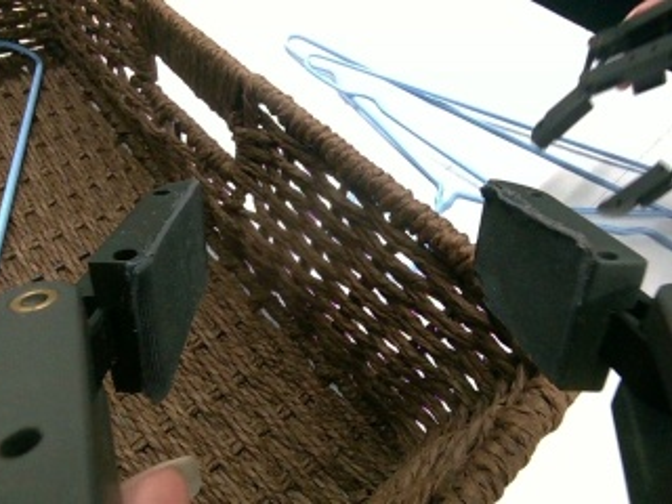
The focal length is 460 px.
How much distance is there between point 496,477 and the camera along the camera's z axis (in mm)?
93

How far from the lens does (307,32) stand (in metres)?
0.431

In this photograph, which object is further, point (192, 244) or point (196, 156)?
point (196, 156)

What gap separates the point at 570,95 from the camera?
0.300m

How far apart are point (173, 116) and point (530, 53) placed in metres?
0.410

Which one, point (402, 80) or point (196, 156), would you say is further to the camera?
point (402, 80)

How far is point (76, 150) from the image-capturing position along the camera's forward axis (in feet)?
0.912

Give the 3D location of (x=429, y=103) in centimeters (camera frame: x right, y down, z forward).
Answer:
(8.0, -12.8, 39.7)

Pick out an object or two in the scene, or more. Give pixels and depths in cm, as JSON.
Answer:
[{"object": "woven wall", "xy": [330, 229], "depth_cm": 17.5}]

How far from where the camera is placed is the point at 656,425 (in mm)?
70

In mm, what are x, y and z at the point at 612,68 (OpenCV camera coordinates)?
(167, -112, 283)

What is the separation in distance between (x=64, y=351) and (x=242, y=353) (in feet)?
0.536

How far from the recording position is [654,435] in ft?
0.227

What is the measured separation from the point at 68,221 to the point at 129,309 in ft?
0.682

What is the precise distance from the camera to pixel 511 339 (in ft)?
0.438

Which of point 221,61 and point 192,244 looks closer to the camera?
point 192,244

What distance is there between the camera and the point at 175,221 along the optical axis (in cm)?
8.8
